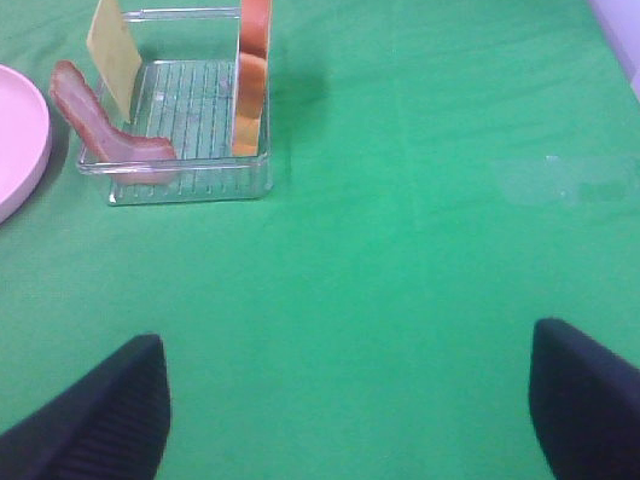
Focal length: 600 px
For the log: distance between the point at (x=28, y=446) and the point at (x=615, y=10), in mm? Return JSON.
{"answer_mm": 707}
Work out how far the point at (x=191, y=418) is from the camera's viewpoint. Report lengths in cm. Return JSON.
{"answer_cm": 36.0}
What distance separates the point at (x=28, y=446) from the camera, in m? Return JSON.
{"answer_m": 0.081}
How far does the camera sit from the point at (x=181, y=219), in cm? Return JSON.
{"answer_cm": 44.8}
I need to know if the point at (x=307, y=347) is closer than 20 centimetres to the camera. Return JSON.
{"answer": false}
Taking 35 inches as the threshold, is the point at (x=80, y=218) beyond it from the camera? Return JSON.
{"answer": false}
